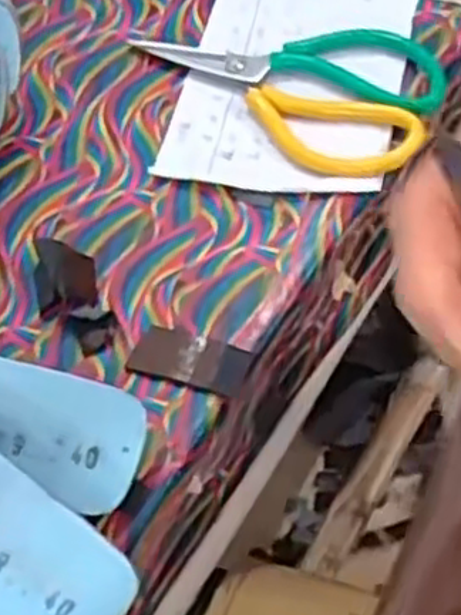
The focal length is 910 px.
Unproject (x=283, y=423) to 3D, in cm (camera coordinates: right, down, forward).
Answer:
(2.9, 6.2, 49.2)

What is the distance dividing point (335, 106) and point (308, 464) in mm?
686

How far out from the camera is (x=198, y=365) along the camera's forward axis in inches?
17.41

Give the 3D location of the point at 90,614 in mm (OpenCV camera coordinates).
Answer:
(-56, 124, 379)

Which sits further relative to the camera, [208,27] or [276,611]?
[208,27]

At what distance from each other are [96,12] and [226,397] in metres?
0.287

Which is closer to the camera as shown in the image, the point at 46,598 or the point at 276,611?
the point at 46,598

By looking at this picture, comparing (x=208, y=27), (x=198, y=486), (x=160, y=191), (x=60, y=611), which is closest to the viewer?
(x=60, y=611)

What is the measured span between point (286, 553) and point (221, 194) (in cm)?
69.5

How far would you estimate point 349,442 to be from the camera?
3.704ft

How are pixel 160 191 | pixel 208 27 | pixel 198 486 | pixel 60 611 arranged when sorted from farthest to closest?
pixel 208 27 → pixel 160 191 → pixel 198 486 → pixel 60 611

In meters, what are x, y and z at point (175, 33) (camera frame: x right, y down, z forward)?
(-0.034, -0.172, 0.564)

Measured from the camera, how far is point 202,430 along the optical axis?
0.431 m

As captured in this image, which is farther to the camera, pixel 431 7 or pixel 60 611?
pixel 431 7

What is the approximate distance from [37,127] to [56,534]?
0.259m

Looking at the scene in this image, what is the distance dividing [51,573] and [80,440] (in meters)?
0.055

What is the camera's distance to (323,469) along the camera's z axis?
1119 millimetres

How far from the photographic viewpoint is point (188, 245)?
0.484 metres

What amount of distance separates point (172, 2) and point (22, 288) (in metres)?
0.221

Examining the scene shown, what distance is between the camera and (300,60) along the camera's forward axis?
0.530 m

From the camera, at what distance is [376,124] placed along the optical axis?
505 millimetres

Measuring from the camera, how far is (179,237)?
0.487 m

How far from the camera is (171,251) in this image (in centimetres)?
48.3
